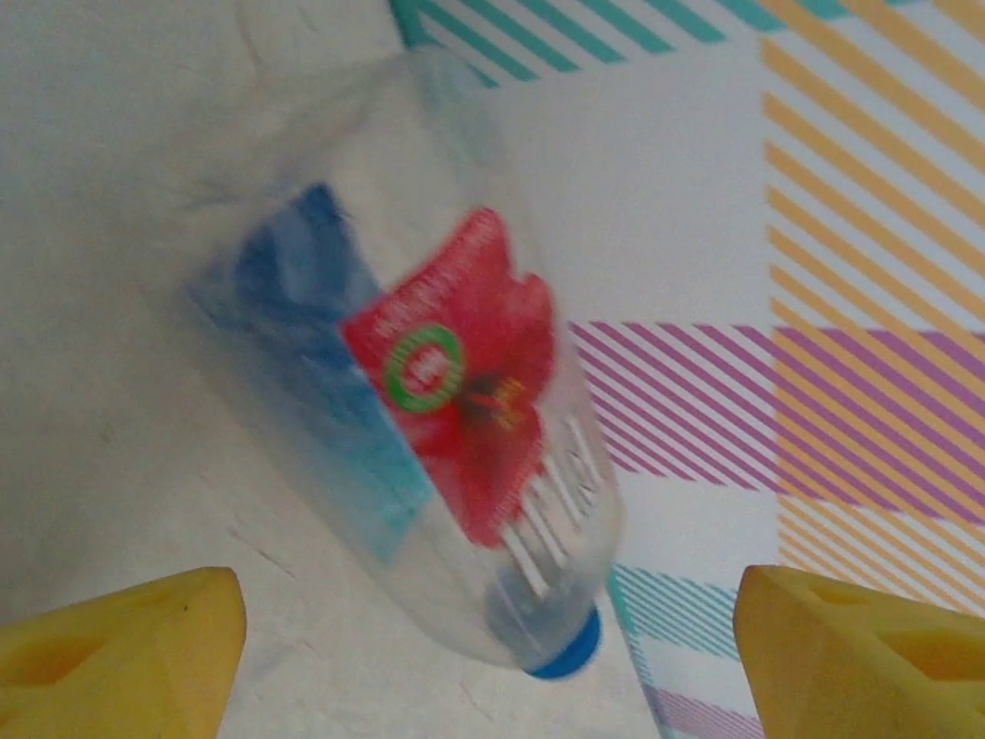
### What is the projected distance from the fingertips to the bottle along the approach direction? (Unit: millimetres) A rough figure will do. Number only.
6

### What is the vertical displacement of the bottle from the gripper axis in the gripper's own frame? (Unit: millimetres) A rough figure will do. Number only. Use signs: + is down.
-29

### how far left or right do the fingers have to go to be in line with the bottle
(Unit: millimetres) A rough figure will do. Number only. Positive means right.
-9

